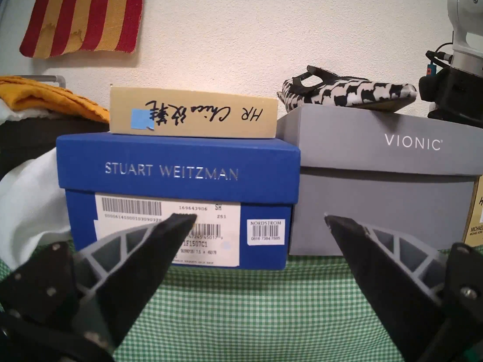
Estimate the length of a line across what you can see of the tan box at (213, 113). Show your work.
Real size ≈ 14.4 cm
Edges: (110, 109), (276, 117)
Size in the image = √((276 - 110)² + (117 - 109)²) = 166 px
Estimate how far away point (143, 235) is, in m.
0.08
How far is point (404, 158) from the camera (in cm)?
15.2
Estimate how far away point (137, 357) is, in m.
0.17
